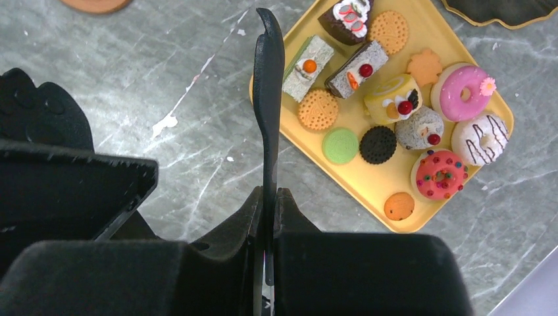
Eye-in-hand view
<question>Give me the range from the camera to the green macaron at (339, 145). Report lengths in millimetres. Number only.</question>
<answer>350</answer>
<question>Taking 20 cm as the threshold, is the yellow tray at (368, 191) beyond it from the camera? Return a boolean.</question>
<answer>True</answer>
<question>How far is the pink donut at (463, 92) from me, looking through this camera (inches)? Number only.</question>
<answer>13.5</answer>
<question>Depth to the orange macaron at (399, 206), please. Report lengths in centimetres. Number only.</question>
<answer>39.0</answer>
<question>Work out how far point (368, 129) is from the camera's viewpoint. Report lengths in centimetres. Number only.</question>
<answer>35.7</answer>
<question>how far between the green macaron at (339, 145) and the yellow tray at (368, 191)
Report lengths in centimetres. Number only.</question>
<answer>8.1</answer>
